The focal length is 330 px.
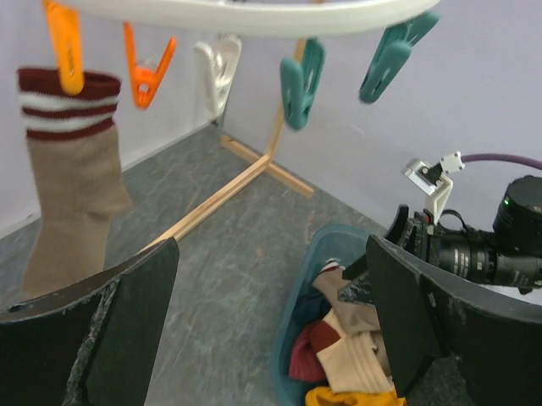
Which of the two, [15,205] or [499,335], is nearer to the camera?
[499,335]

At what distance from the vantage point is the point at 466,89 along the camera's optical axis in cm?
60.4

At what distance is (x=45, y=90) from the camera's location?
25.0cm

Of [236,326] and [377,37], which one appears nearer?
[236,326]

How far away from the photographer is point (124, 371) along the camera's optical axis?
3.82 inches

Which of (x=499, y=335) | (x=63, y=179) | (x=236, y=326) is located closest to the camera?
(x=499, y=335)

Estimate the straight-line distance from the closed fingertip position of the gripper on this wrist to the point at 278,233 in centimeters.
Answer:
54.3

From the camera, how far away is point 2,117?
1.507ft

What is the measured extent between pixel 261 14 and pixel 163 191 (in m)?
0.56

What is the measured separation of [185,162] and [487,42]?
2.065ft

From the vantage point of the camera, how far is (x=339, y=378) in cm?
45.1

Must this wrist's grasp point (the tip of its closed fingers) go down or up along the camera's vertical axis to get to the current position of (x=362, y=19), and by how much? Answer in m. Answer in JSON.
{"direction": "up", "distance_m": 0.125}

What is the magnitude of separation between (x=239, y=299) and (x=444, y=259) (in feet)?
1.13

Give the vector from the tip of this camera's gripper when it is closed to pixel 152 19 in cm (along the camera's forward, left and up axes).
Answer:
(4.0, 7.0, 12.5)

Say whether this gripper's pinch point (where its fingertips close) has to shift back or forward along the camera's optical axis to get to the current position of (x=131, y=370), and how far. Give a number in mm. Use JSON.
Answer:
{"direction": "back", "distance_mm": 48}

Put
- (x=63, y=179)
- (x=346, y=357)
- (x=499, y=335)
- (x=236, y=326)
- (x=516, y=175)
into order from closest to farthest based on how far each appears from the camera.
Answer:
(x=499, y=335)
(x=63, y=179)
(x=346, y=357)
(x=236, y=326)
(x=516, y=175)

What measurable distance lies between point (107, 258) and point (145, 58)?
0.37m

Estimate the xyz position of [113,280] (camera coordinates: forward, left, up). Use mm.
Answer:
(95, 47, -22)

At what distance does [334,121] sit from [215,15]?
0.62 meters

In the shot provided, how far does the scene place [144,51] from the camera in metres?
0.61

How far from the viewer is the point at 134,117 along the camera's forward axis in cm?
67.2

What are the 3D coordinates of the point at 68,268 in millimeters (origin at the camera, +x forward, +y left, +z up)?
(339, 214, -67)

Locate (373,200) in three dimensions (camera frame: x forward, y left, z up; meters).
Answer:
(0.819, -0.242, 0.010)

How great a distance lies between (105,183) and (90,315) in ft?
0.91

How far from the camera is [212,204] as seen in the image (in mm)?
661

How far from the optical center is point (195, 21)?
0.604 feet

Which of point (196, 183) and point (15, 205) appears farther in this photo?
point (196, 183)
